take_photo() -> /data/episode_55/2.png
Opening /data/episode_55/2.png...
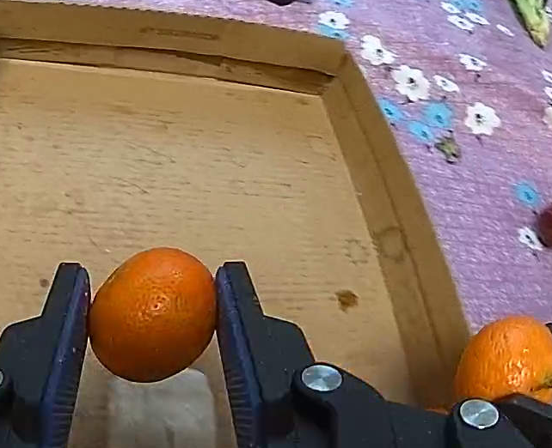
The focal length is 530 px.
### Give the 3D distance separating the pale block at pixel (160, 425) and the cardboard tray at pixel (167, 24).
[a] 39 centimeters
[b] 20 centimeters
b

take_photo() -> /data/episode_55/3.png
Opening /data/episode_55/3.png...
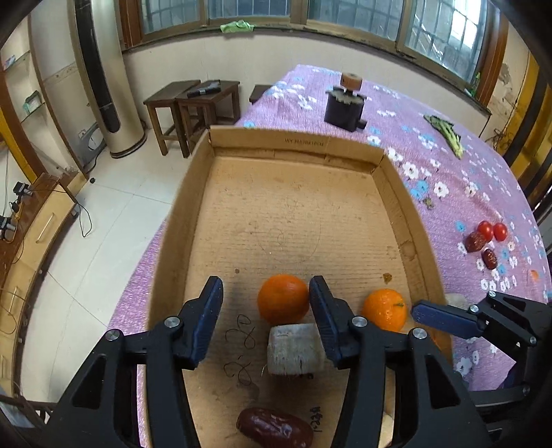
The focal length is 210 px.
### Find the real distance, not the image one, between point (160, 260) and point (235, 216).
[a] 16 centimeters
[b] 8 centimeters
b

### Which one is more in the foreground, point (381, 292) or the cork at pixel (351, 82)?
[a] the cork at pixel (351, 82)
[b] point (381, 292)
b

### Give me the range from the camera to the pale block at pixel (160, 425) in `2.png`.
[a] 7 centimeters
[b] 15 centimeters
b

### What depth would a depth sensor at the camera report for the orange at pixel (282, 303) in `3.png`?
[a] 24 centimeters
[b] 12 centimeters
b

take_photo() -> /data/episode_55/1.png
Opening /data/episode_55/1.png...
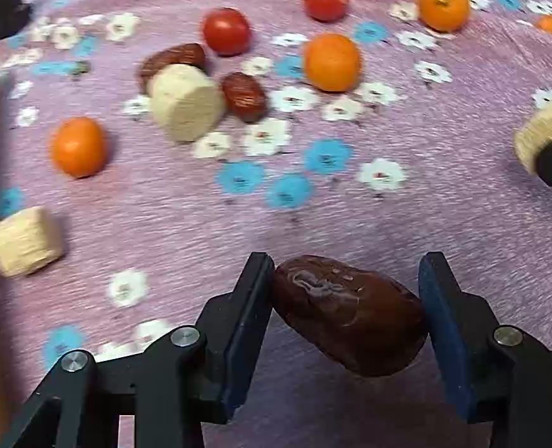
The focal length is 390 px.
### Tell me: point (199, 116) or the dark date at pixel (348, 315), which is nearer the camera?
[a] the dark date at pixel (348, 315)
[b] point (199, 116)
a

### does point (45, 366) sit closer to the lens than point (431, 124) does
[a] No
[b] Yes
b

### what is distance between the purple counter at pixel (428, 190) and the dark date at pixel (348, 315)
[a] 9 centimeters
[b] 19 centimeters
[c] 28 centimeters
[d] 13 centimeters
a

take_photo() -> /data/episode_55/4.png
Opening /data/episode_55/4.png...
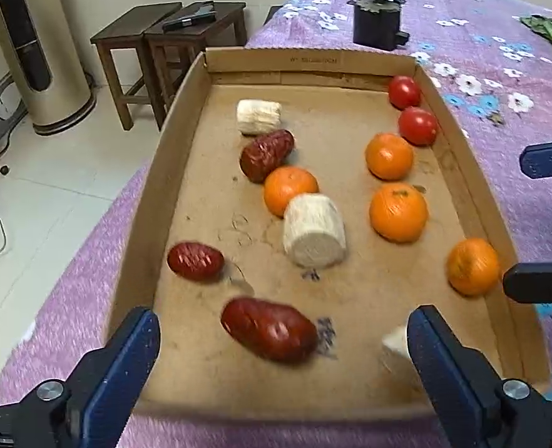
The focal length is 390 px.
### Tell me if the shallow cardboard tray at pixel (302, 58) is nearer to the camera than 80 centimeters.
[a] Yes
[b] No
a

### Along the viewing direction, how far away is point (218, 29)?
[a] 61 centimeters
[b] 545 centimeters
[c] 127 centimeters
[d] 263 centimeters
c

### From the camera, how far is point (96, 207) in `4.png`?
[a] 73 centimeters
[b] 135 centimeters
b

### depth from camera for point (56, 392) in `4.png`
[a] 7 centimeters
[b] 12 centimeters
a

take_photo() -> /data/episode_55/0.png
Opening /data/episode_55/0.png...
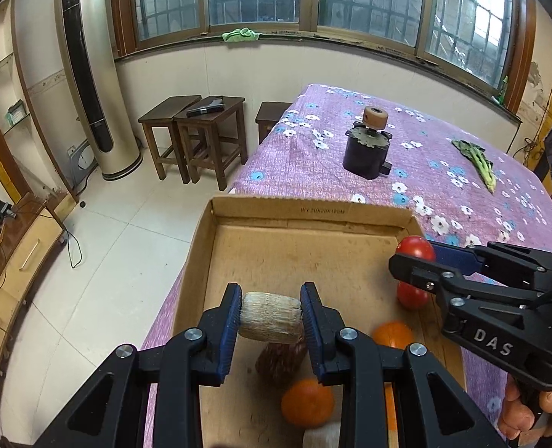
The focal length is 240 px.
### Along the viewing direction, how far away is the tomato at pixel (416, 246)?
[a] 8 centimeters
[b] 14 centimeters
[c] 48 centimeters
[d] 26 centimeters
b

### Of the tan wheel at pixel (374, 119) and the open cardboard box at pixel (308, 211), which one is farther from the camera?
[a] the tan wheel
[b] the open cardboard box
a

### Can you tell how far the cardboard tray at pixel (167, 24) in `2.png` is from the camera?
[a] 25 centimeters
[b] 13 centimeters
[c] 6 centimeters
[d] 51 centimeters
a

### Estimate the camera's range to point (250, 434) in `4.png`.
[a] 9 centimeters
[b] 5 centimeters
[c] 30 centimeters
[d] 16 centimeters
d

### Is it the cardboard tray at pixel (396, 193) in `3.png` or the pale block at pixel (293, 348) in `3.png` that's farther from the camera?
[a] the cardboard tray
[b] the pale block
a

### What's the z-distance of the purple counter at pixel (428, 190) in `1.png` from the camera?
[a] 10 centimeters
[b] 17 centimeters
b

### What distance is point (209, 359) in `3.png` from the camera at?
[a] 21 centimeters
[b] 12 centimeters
b

